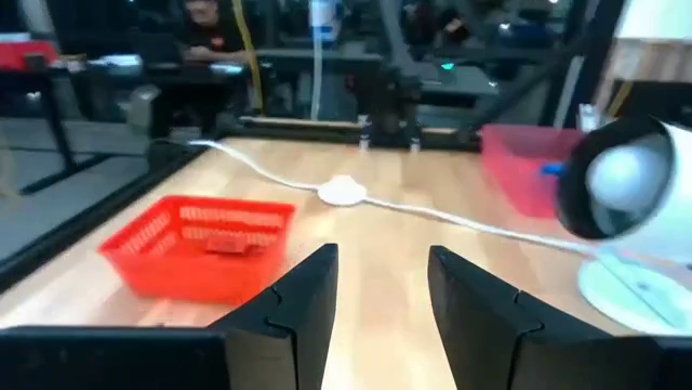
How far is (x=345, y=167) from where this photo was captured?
655 mm

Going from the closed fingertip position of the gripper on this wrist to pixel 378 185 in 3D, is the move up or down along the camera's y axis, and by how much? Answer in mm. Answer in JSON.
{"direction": "up", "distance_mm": 40}

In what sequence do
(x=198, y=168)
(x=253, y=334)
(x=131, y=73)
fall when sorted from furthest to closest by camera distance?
(x=131, y=73) > (x=198, y=168) > (x=253, y=334)

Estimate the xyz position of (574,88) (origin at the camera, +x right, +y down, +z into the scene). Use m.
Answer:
(0.442, -0.216, 0.680)

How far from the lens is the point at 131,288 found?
1.128 feet

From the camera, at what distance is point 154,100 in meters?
2.611

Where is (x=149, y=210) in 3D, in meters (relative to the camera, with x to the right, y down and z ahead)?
(-0.213, 0.013, 0.371)

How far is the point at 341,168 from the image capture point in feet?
2.126

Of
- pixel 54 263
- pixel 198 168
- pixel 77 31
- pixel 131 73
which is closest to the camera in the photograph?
pixel 54 263

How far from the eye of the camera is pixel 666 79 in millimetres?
3027

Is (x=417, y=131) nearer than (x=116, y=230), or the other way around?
(x=116, y=230)

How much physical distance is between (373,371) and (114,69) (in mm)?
2624

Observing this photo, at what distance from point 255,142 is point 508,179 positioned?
51.6cm

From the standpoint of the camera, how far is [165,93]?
8.471 feet

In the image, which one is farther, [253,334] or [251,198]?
[251,198]

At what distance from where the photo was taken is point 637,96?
2920 millimetres

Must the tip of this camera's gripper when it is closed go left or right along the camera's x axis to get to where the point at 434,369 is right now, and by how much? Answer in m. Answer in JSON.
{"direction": "right", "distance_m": 0.057}

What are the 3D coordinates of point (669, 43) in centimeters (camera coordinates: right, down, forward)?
(273.4, -131.7, 295.9)

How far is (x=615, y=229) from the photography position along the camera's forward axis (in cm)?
30.2

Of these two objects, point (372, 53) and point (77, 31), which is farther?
point (77, 31)

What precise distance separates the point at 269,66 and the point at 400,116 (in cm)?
69.1

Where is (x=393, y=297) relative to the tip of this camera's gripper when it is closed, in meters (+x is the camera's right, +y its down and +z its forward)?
(0.034, 0.079, 0.240)

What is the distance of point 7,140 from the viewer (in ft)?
11.007

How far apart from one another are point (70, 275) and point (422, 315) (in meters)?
0.358

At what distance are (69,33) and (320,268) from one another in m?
3.674

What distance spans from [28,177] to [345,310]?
135.43 inches

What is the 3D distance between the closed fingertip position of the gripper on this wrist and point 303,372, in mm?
51
